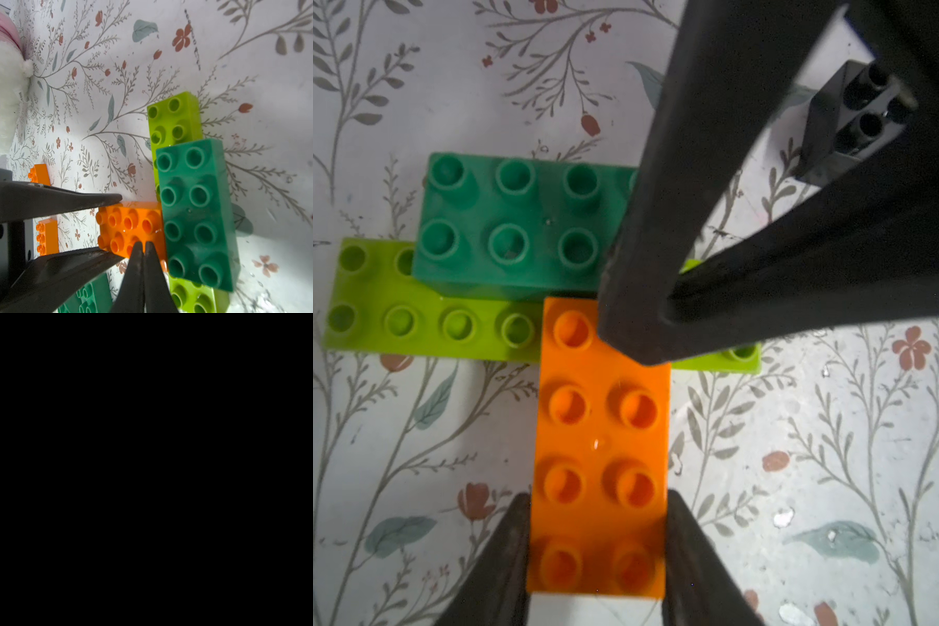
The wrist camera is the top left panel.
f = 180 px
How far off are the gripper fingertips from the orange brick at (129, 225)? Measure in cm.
1.8 centimetres.
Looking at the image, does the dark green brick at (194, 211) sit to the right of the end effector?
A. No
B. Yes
B
